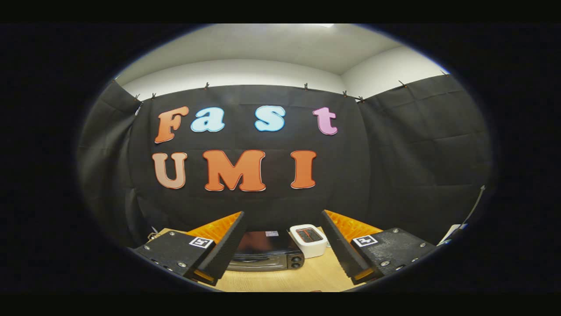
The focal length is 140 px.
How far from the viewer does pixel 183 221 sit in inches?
27.84

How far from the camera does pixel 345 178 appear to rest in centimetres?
94.4

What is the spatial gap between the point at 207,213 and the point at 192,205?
0.114 meters

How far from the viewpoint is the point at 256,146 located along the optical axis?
81.7cm

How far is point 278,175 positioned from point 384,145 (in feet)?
2.648

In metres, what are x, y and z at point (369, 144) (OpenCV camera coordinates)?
(0.681, -0.179, 0.992)

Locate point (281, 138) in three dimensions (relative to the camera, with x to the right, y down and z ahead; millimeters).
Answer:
(-13, -175, 853)

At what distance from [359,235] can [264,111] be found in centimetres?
88.3

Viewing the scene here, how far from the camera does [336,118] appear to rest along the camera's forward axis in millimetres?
962

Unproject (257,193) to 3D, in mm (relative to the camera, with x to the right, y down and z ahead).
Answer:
(-152, 201, 815)

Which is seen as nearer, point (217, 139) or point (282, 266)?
point (282, 266)

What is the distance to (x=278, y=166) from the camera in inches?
33.25

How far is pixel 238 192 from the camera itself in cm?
79.2

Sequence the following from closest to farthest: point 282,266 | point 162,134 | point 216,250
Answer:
point 216,250
point 282,266
point 162,134

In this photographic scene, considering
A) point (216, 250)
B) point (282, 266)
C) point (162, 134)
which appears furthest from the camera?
point (162, 134)

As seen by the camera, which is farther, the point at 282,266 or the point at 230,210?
the point at 230,210

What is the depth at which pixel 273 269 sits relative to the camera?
1.226 feet

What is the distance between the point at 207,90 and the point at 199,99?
9.6cm

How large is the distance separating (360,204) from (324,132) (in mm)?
687

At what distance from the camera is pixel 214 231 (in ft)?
0.318

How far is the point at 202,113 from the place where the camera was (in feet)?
2.440

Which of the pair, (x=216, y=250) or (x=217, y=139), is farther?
(x=217, y=139)

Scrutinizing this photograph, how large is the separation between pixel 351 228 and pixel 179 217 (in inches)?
40.45
